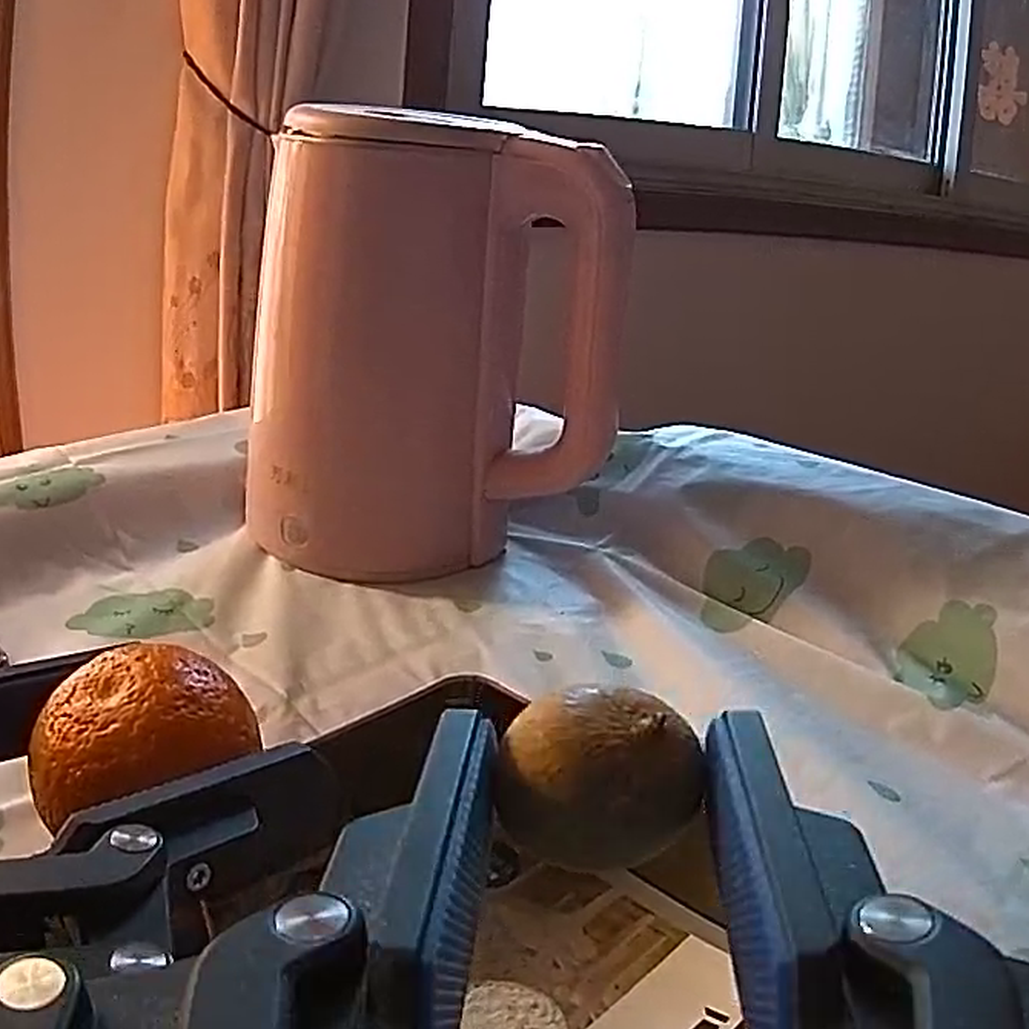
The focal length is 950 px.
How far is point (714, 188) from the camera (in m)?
1.36
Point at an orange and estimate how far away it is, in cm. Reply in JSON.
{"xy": [149, 713], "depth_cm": 14.5}
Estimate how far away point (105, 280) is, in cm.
95.3
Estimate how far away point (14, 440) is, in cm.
96.7
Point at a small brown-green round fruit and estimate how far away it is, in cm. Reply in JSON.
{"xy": [601, 782], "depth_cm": 10.9}
